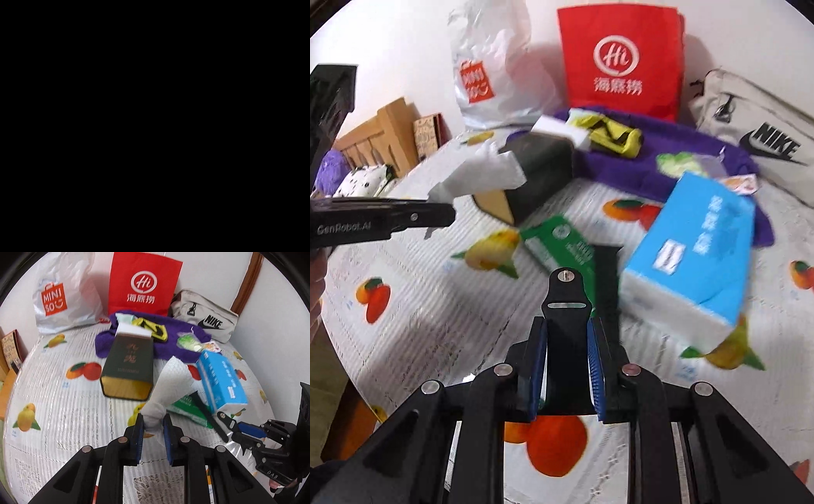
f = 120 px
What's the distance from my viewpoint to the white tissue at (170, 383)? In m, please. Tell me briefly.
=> Estimated at 0.117 m.
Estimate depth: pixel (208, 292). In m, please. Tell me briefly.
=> It's roughly 0.434 m from the lens.
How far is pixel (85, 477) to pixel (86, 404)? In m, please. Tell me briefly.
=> 0.165 m
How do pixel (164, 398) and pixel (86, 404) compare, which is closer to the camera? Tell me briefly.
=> It's pixel (164, 398).
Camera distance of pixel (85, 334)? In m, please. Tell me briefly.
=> The camera is 0.292 m from pixel (85, 334).
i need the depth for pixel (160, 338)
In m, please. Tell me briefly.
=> Its depth is about 0.301 m.
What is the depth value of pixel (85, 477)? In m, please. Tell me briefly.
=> About 0.043 m.
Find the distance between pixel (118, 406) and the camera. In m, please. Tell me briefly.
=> Looks like 0.201 m.
